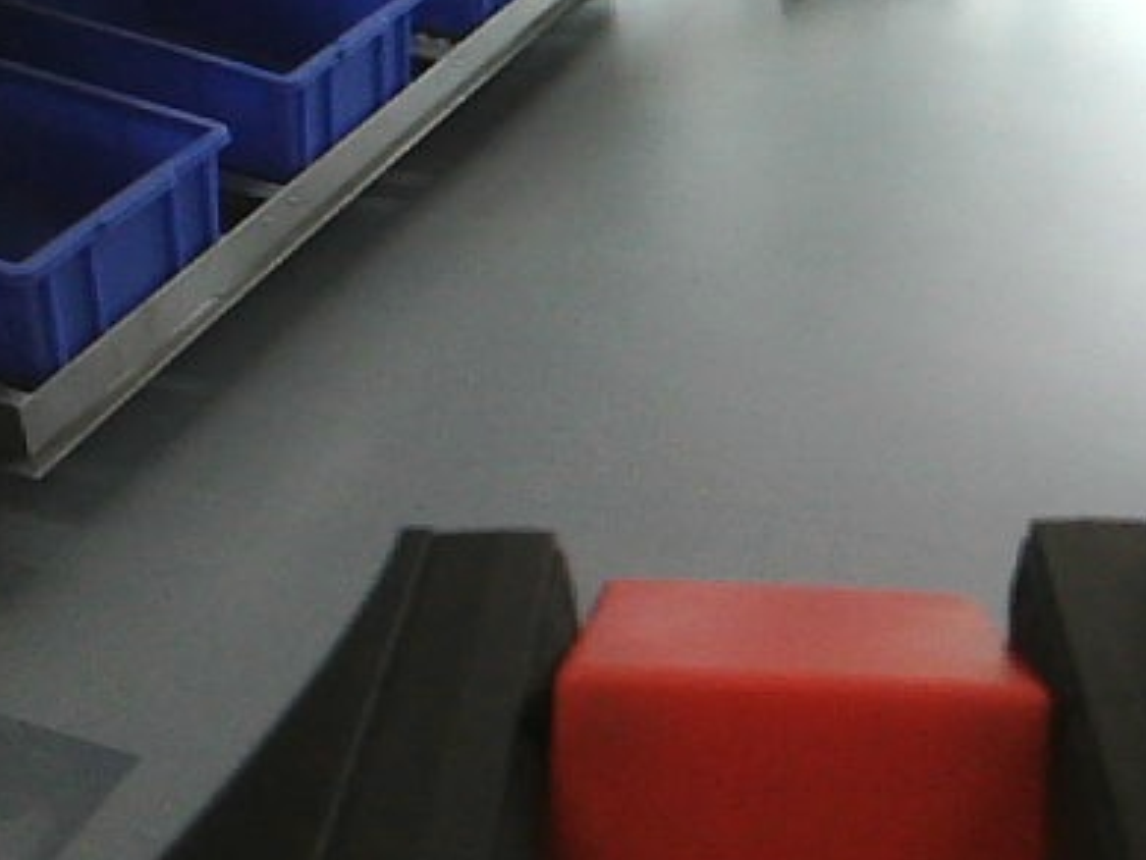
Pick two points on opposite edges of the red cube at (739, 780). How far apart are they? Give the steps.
Real size ~ 3.2 cm
Edges: (549, 780), (1044, 780)
Size in pixels = 1044 - 549 = 495 px
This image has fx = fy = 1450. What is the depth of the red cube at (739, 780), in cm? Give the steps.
Depth = focal length * real size / size in pixels = 1450 * 3.2 / 495 = 9.4 cm
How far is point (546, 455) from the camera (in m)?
1.752
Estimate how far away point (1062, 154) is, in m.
2.392
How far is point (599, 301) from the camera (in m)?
2.052
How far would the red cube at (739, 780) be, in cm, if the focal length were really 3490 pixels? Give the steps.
Depth = focal length * real size / size in pixels = 3490 * 3.2 / 495 = 22.6 cm
